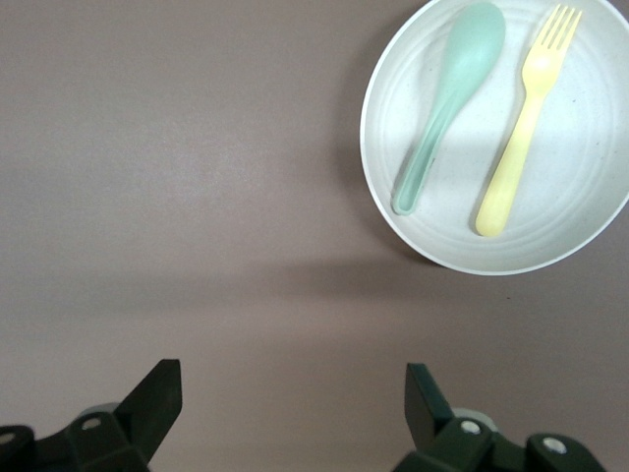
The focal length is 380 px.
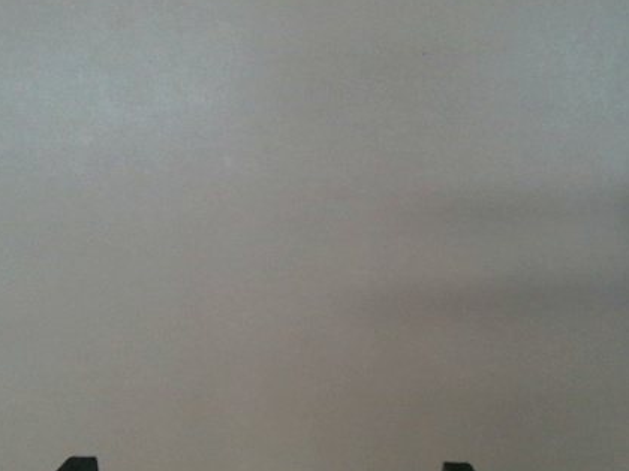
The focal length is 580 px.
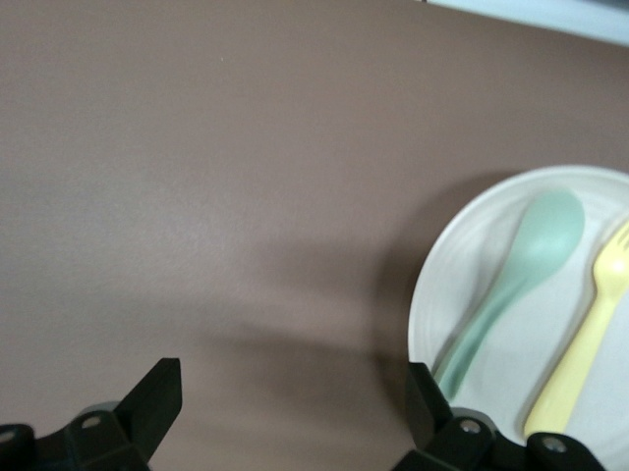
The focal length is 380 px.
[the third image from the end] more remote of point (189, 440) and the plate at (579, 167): point (189, 440)
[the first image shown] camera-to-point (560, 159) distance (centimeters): 28.4
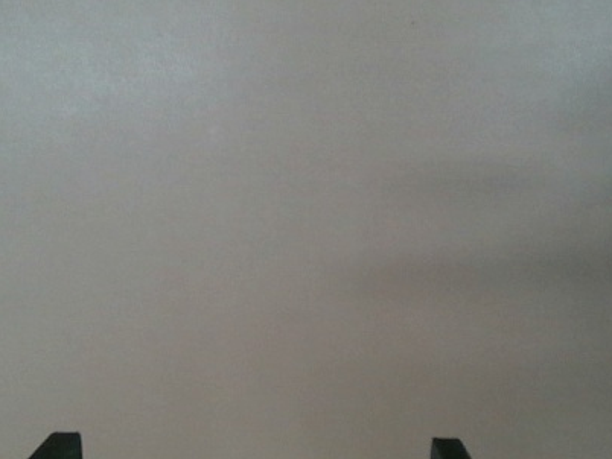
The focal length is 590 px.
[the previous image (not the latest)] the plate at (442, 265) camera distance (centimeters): 23.8
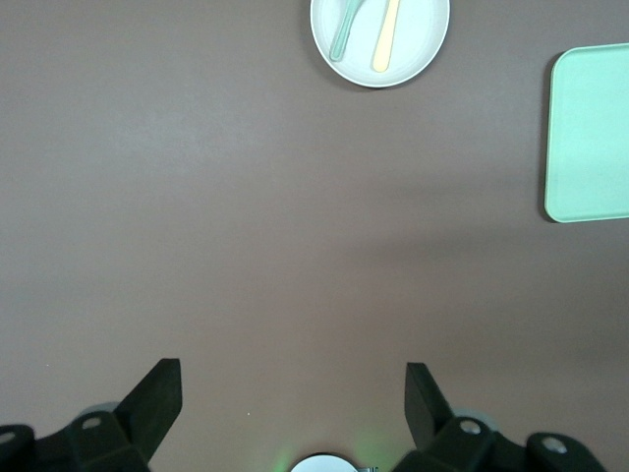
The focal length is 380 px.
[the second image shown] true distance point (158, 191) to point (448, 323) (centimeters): 33.9
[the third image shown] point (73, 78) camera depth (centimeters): 24.2
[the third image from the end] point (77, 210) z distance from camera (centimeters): 23.8
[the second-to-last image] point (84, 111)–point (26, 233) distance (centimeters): 14.4
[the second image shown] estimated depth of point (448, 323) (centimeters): 62.7
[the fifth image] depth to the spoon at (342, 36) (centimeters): 56.0
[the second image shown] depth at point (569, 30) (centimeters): 58.0
